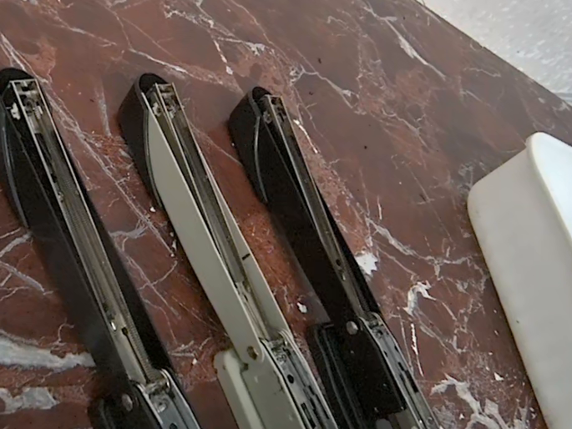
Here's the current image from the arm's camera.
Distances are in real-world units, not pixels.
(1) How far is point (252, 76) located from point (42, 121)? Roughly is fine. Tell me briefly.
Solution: It's about 8 inches.
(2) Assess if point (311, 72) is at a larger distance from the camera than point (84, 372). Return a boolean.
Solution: true
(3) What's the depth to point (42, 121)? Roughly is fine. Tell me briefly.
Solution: 9 inches, roughly.
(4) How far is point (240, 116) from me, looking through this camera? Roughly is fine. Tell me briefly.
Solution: It's 14 inches away.
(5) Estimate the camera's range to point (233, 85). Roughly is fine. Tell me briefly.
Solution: Maybe 15 inches.
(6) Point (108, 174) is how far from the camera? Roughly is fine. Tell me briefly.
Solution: 11 inches, roughly.
